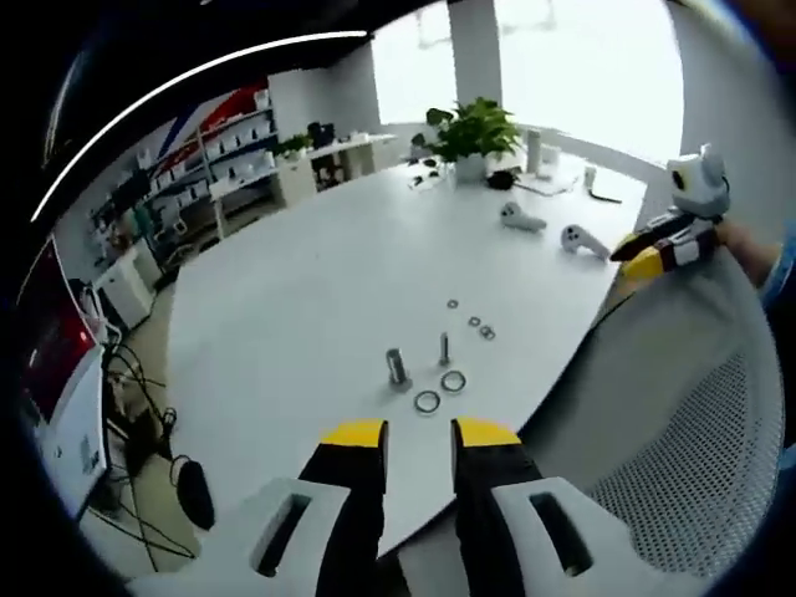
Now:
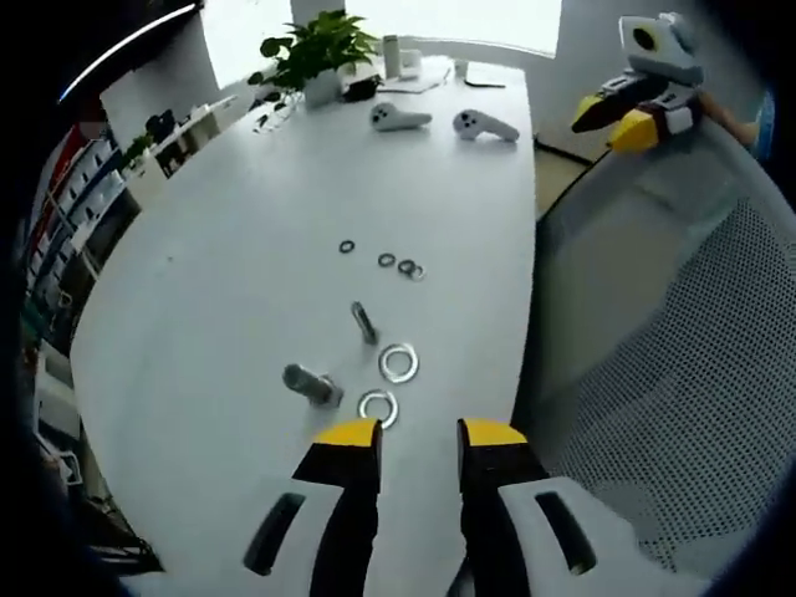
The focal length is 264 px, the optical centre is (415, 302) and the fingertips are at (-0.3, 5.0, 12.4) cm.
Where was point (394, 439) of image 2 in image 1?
[431, 425]
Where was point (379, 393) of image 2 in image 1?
[433, 394]
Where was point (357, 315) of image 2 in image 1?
[442, 341]
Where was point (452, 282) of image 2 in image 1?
[510, 349]
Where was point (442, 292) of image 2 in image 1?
[501, 353]
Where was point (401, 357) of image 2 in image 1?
[458, 379]
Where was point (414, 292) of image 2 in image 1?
[484, 347]
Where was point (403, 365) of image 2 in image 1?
[457, 384]
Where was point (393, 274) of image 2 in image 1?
[475, 331]
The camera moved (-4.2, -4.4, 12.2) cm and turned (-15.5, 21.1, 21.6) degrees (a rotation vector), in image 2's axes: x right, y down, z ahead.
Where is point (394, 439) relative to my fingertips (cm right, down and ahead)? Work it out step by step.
Match in image 1: (431, 425)
Lens distortion: small
Without the rotation = (431, 425) rotated by (15.5, -21.1, -21.6) degrees = (365, 353)
Shift in y = 353 - 439 = -86 px
Pixels from centre = 353 - 302 = 51 px
Depth = (focal length · move down - pixels from centre · move ahead) / shift = (264 · (-4.4) - 51 · 12.2) / (-86) = (-1161.6 - 622.2) / (-86) = -1783.8 / (-86) = 20.7 cm
Right of the camera ≈ -1.8 cm
Down from the camera ≈ 11.9 cm
From the fingertips = (right, down, depth) - fingertips = (-1.8, 11.9, 20.7) - (-0.3, 5.0, 12.4) = (-1.5, 6.9, 8.3) cm
Between the fingers? no
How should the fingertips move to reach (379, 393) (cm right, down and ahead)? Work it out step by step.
Match in image 1: (433, 394)
Lens distortion: small
Without the rotation = (433, 394) rotated by (15.5, -21.1, -21.6) degrees = (356, 327)
Shift in y = 327 - 393 = -66 px
Pixels from centre = 327 - 302 = 25 px
Depth = (focal length · move down - pixels from centre · move ahead) / shift = (264 · (-4.4) - 25 · 12.2) / (-66) = (-1161.6 - 305) / (-66) = -1466.6 / (-66) = 22.2 cm
Right of the camera ≈ -3.1 cm
Down from the camera ≈ 8.0 cm
From the fingertips = (right, down, depth) - fingertips = (-3.1, 8.0, 22.2) - (-0.3, 5.0, 12.4) = (-2.8, 3.0, 9.8) cm
Between the fingers? no
